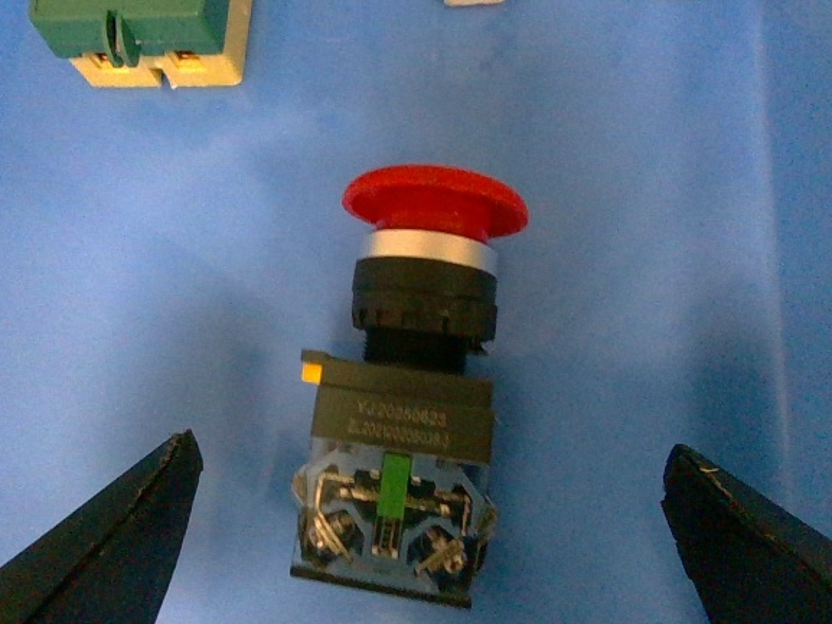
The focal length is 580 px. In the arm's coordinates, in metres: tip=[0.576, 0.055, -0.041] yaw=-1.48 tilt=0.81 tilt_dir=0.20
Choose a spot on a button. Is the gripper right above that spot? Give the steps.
Button: at (407, 398)
Spot straight below the gripper: (420, 439)
Error right in the picture ~ -0.002 m
Error up in the picture ~ 0.007 m
Picture right, in the arm's axes = (cos(yaw), sin(yaw)) = (cos(-1.48), sin(-1.48)) = (0.091, -0.996)
Picture up, in the arm's axes = (-sin(yaw), cos(yaw)) = (0.996, 0.091)
Move = error right * picture right + error up * picture up = -0.002 * (0.091, -0.996) + 0.007 * (0.996, 0.091) = (0.007, 0.003) m
Target = tip + move = (0.576, 0.055) + (0.007, 0.003) = (0.583, 0.058) m
Length of the move = sqrt(0.007**2 + 0.003**2) = 0.008 m
Lined up (within 0.02 m)? 0.008 < 0.02, so yes
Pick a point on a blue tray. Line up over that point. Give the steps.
Blue tray: at (69, 296)
Spot straight below the gripper: (420, 439)
Error right in the picture ~ -0.091 m
Error up in the picture ~ 0.037 m
Picture right, in the arm's axes = (cos(yaw), sin(yaw)) = (cos(-1.48), sin(-1.48)) = (0.091, -0.996)
Picture up, in the arm's axes = (-sin(yaw), cos(yaw)) = (0.996, 0.091)
Move = error right * picture right + error up * picture up = -0.091 * (0.091, -0.996) + 0.037 * (0.996, 0.091) = (0.029, 0.094) m
Target = tip + move = (0.576, 0.055) + (0.029, 0.094) = (0.605, 0.149) m
Length of the move = sqrt(0.029**2 + 0.094**2) = 0.098 m
Lined up already (within 0.02 m)? 0.098 >= 0.02, so no
